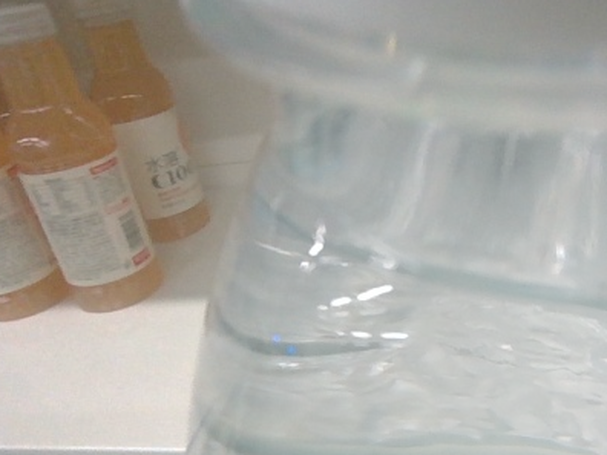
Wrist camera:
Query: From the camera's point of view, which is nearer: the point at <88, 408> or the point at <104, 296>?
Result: point at <88, 408>
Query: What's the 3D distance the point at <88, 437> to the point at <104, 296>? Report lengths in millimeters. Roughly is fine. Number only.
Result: 127
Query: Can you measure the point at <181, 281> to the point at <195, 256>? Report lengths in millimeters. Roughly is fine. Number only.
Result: 36
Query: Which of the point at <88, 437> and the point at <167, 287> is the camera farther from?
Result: point at <167, 287>
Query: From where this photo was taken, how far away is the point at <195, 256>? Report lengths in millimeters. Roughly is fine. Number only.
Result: 499
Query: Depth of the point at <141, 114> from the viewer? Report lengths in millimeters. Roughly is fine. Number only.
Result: 496
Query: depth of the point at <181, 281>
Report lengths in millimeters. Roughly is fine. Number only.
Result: 467
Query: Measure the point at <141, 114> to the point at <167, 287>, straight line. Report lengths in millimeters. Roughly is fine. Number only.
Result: 136
